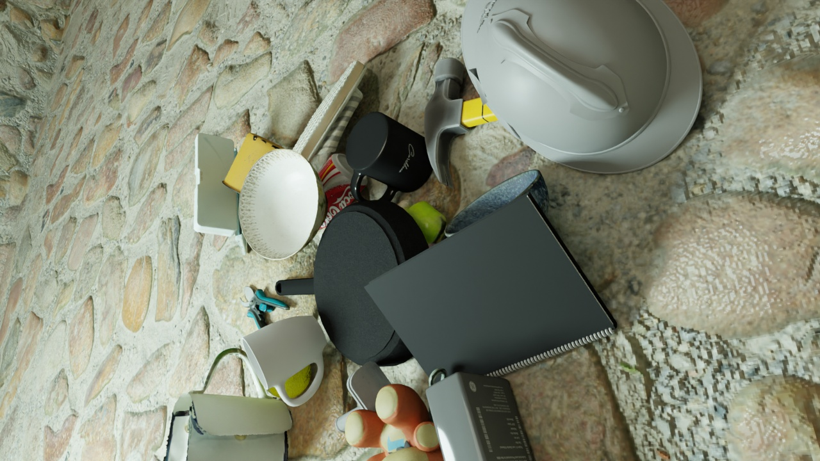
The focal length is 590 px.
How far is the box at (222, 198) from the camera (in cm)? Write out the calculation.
Opposite edges: (230, 139), (244, 253)
Real span ≈ 19.9 cm
Span in pixels = sqrt((244 - 230)^2 + (253 - 139)^2) = 115 px
Distance from the camera = focal length * real span / span in pixels = 590 * 19.9 / 115 = 102.1 cm
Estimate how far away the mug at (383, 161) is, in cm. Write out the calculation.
Opposite edges: (386, 115), (386, 199)
Real span ≈ 10.9 cm
Span in pixels = 199 - 115 = 84 px
Distance from the camera = focal length * real span / span in pixels = 590 * 10.9 / 84 = 76.6 cm
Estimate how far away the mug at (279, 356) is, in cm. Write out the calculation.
Opposite edges: (291, 317), (291, 406)
Real span ≈ 11.3 cm
Span in pixels = 406 - 317 = 89 px
Distance from the camera = focal length * real span / span in pixels = 590 * 11.3 / 89 = 74.9 cm
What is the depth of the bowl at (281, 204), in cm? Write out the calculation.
Opposite edges: (281, 149), (281, 259)
Real span ≈ 14.9 cm
Span in pixels = 259 - 149 = 110 px
Distance from the camera = focal length * real span / span in pixels = 590 * 14.9 / 110 = 79.9 cm
